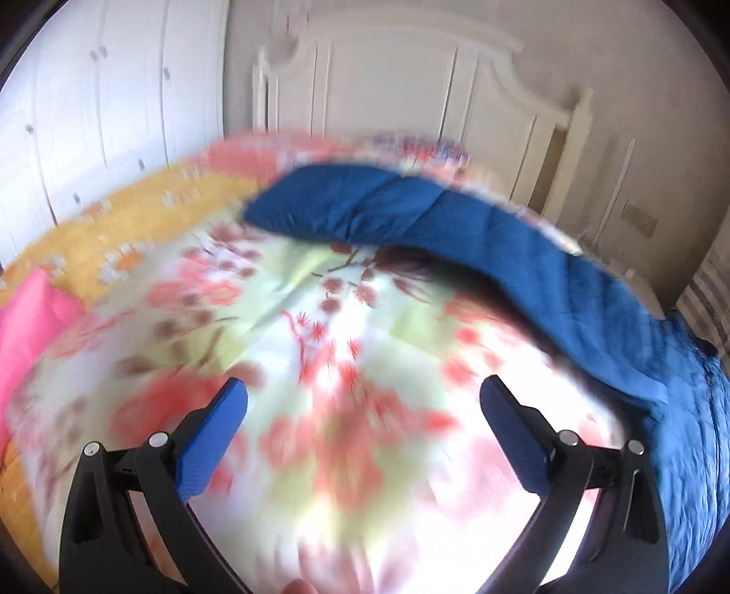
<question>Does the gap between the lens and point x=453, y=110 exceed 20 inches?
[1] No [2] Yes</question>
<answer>2</answer>
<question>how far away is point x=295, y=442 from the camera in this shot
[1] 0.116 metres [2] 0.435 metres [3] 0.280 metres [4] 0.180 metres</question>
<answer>1</answer>
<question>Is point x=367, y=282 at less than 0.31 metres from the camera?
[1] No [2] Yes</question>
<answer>2</answer>
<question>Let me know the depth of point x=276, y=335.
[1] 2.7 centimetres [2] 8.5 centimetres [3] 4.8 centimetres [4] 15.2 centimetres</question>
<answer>4</answer>
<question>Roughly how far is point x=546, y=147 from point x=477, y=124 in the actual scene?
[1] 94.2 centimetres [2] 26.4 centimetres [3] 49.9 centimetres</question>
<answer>2</answer>
